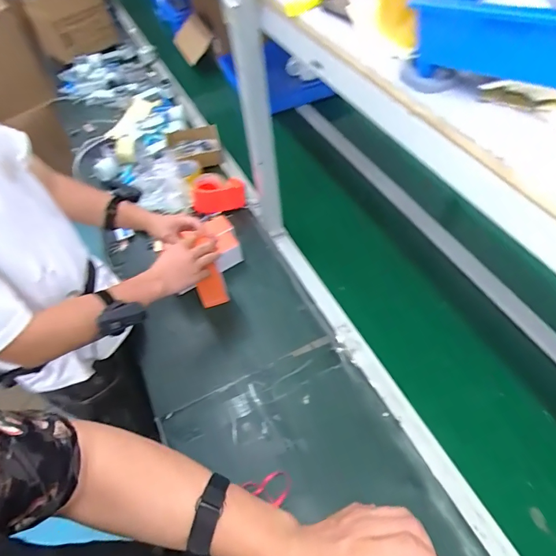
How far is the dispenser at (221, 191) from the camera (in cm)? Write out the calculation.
Opposite edges: (191, 194), (245, 194)
True size ≈ 15.1 cm
Size in the image = 245 − 191 = 54 px
Focal length ≈ 400 px
Distance from the camera = focal length × true size / size in the image = 400 × 15.1 / 54 = 111.9 cm
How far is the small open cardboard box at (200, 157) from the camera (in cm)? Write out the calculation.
Opposite edges: (167, 146), (221, 146)
True size ≈ 17.2 cm
Size in the image = 221 − 167 = 54 px
Distance from the camera = focal length × true size / size in the image = 400 × 17.2 / 54 = 127.4 cm
